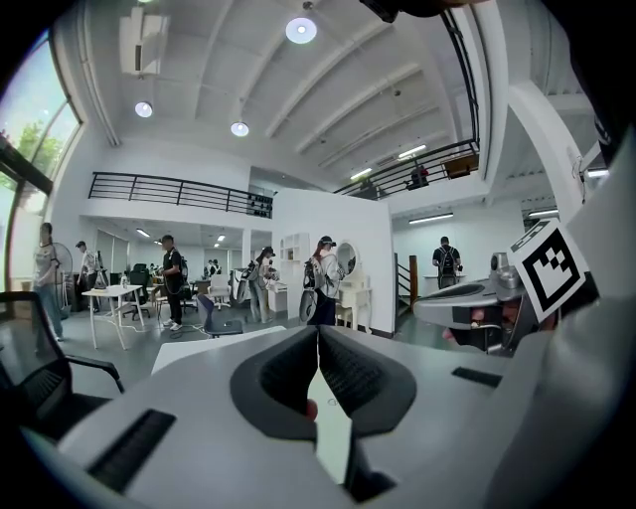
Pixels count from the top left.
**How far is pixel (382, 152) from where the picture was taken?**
approximately 20.2 feet

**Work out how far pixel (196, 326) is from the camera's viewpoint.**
approximately 7.7 feet

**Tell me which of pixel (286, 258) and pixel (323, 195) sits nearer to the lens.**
pixel (323, 195)

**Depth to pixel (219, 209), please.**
approximately 14.0 feet

